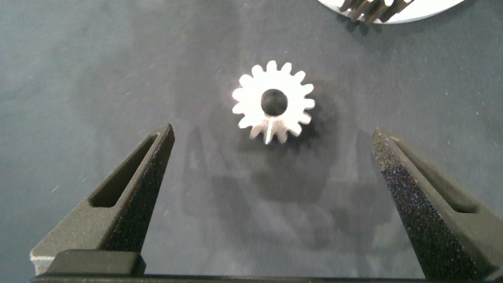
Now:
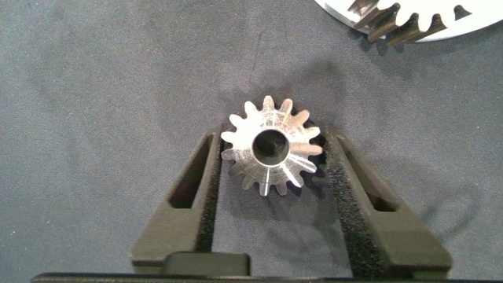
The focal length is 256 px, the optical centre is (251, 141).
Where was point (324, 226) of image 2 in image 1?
[320, 181]
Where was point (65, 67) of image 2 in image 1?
[107, 48]
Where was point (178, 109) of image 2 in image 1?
[198, 81]
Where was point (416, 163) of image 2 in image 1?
[397, 124]
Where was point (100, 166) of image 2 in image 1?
[131, 130]
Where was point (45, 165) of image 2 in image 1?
[85, 130]
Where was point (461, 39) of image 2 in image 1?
[428, 21]
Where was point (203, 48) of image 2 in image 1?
[219, 31]
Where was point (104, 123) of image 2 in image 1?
[136, 94]
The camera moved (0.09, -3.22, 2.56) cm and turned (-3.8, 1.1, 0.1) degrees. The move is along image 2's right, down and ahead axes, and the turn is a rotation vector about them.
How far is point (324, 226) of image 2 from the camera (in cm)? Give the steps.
Same point in image 1: (320, 181)
Lens distortion: small
With the camera's turn undone = (320, 181) rotated by (3.8, -1.1, -0.1) degrees = (314, 163)
Shift in y = 163 - 226 = -63 px
Pixels from centre = 163 - 141 = 22 px
Depth = (focal length · move down - pixels from centre · move ahead) / shift = (256 · (-3.22) - 22 · 2.56) / (-63) = (-824.32 - 56.32) / (-63) = -880.64 / (-63) = 14.0 cm
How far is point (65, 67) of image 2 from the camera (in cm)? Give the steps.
Same point in image 1: (107, 48)
Lens distortion: small
With the camera's turn undone = (107, 48) rotated by (3.8, -1.1, -0.1) degrees = (96, 27)
Shift in y = 27 - 67 = -40 px
Pixels from centre = 27 - 141 = -114 px
Depth = (focal length · move down - pixels from centre · move ahead) / shift = (256 · (-3.22) - (-114) · 2.56) / (-40) = (-824.32 - (-291.84)) / (-40) = -532.48 / (-40) = 13.3 cm
